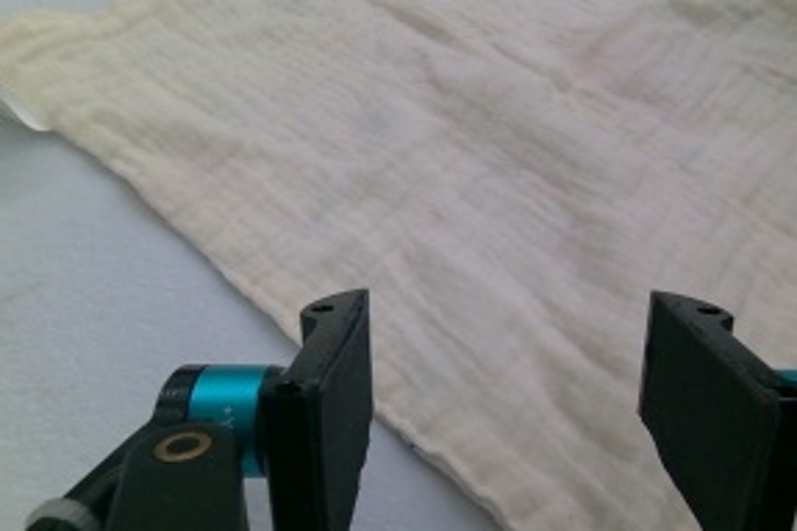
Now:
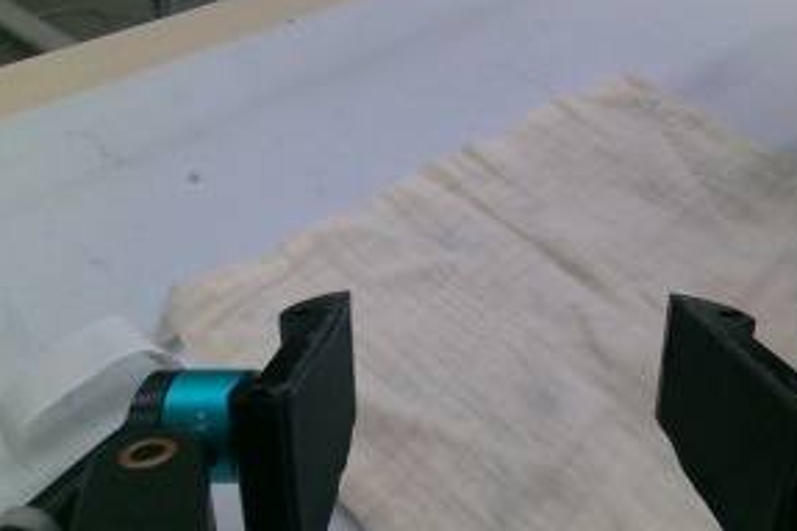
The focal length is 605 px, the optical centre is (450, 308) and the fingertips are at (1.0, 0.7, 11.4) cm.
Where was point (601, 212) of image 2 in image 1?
out of view
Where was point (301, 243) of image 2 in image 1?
[137, 6]
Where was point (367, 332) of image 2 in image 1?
[197, 78]
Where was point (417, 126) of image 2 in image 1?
out of view
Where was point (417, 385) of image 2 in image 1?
[245, 116]
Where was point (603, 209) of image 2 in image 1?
out of view
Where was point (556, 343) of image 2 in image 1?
[396, 81]
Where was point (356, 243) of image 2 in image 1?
[198, 9]
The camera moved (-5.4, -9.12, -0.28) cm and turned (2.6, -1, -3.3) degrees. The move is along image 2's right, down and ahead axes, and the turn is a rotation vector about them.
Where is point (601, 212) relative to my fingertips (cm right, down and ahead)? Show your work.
Match in image 1: out of view, so can't triangulate
Estimated depth ≈ 29.0 cm
Right of the camera = (x − centre x) × depth / focal length = (601 − 450) × 29.0 / 605 = 7.2 cm
Down from the camera = (y − centre y) × depth / focal length = (212 − 308) × 29.0 / 605 = -4.6 cm
Offset = (right, down, depth) − fingertips = (7.2, -4.6, 29.0) − (1.0, 0.7, 11.4) = (6.2, -5.3, 17.6) cm
Between the fingers? no
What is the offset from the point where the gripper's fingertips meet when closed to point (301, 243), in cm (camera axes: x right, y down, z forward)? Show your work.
Match in image 1: (137, 6)
Lens distortion: small
Corrected for the turn = (137, 6) rotated by (-2.6, 1, 3.3) degrees = (173, 25)
Disparity in y = 25 − 243 = -218 px
Pixels from centre = 25 − 308 = -283 px
Depth = (focal length × move down − pixels from centre × move ahead) / disparity = (605 × (-9.12) − (-283) × (-0.28)) / (-218) = (-5517.6 − 79.24) / (-218) = -5596.84 / (-218) = 25.7 cm
Right of the camera = (x − centre x) × depth / focal length = (301 − 450) × 25.7 / 605 = -6.3 cm
Down from the camera = (y − centre y) × depth / focal length = (243 − 308) × 25.7 / 605 = -2.8 cm
Offset = (right, down, depth) − fingertips = (-6.3, -2.8, 25.7) − (1.0, 0.7, 11.4) = (-7.3, -3.5, 14.3) cm
Between the fingers? no
